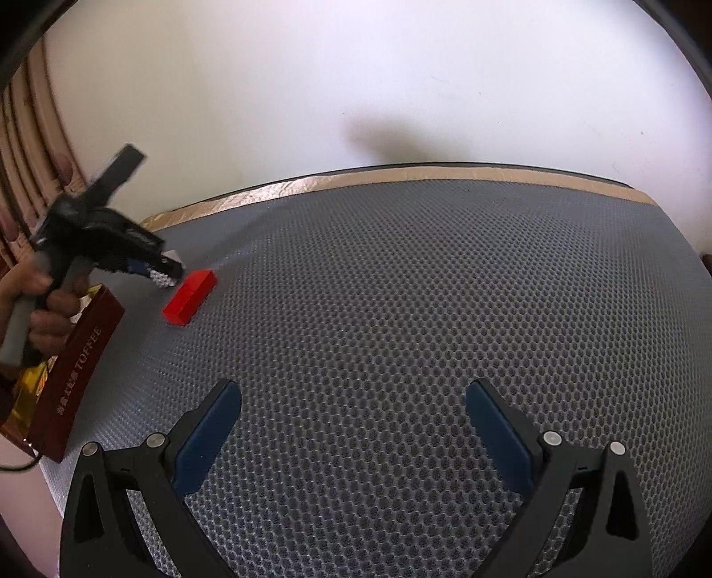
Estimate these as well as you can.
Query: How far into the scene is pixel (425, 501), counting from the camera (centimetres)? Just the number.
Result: 10.6
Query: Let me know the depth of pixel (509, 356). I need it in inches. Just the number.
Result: 5.8
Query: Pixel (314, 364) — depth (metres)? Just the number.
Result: 0.178
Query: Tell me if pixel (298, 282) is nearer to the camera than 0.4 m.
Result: yes
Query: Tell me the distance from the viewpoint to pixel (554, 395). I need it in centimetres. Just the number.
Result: 12.0
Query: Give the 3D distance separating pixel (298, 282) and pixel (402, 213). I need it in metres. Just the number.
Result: 0.126
